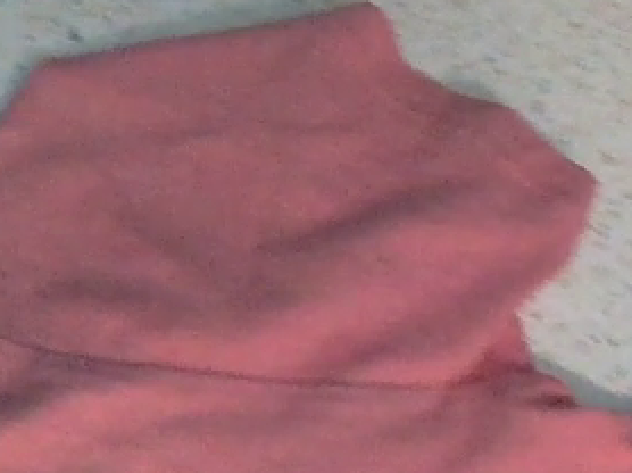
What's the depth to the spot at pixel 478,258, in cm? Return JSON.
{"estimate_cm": 31.2}
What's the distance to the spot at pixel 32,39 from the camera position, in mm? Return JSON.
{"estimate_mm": 303}
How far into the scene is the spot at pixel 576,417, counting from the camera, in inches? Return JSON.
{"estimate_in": 12.7}
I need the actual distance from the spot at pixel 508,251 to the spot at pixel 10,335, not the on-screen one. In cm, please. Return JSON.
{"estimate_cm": 16.6}
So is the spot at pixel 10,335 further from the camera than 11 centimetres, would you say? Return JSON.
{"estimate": true}
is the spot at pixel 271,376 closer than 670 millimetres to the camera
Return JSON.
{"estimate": true}
